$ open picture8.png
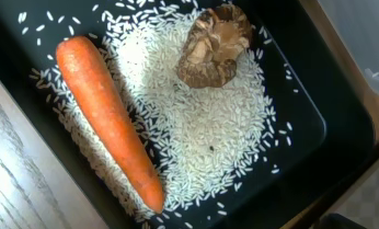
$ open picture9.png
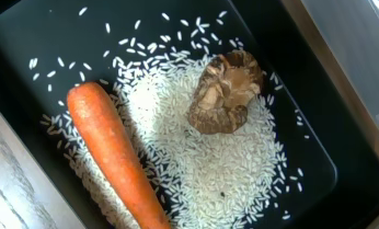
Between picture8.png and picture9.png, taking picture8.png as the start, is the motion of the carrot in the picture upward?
no
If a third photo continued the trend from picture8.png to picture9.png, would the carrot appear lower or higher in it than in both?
lower
